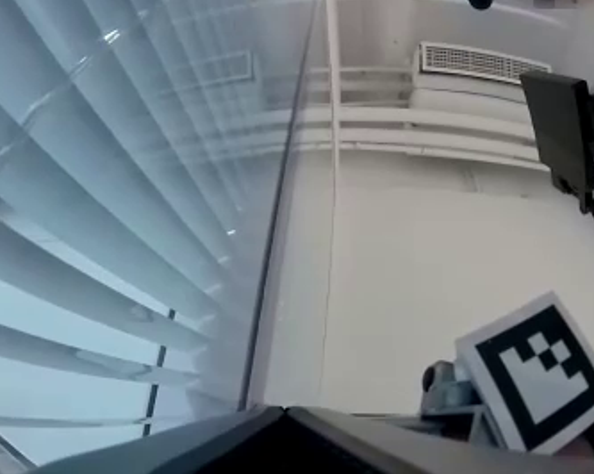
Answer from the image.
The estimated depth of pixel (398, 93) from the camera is 1.8 metres.
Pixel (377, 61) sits 1.8 metres from the camera.
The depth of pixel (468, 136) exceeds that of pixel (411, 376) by 0.4 metres.
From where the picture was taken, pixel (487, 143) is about 1.6 metres away.
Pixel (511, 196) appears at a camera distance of 1.8 metres.
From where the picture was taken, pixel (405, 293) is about 1.5 metres away.
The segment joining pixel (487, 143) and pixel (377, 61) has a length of 1.0 metres.
